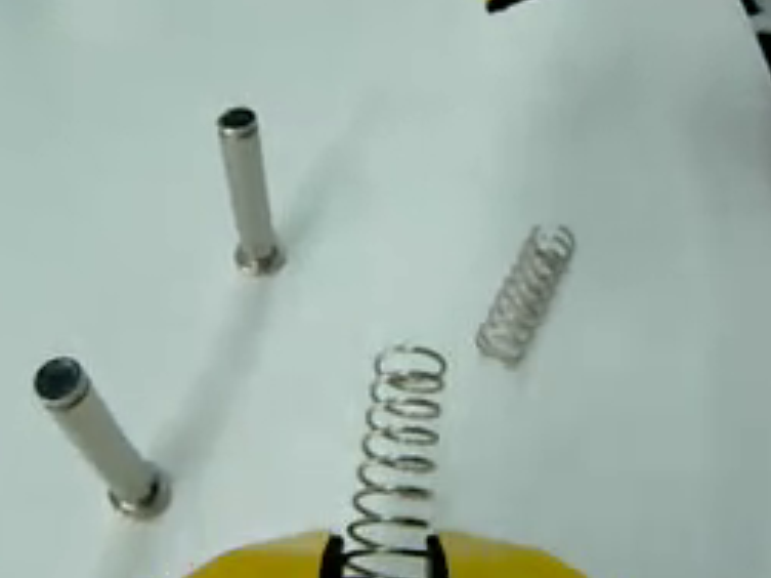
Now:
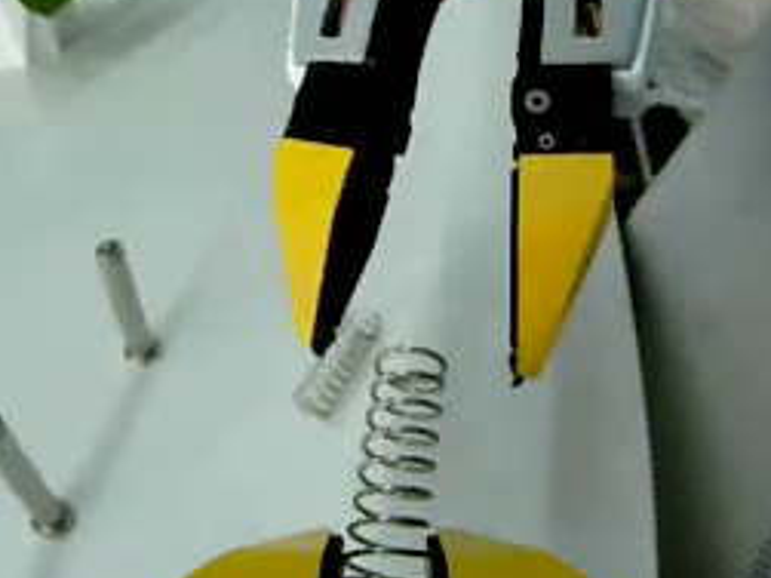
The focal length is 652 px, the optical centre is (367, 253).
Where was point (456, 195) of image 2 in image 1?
[627, 95]
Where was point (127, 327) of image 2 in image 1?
[245, 225]
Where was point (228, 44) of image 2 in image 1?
out of view
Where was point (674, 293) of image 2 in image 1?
out of view
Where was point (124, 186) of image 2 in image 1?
[223, 47]
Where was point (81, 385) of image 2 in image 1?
[175, 299]
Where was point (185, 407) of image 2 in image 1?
[321, 338]
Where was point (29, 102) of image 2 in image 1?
out of view
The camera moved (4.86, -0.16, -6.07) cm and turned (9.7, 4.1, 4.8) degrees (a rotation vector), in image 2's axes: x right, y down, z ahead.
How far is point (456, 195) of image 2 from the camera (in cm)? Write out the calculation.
Match in image 1: (627, 95)
Lens distortion: too large to triangulate
Estimated depth: about 36.9 cm
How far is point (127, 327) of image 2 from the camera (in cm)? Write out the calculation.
Match in image 1: (245, 225)
Lens distortion: too large to triangulate
Estimated depth: about 25.8 cm
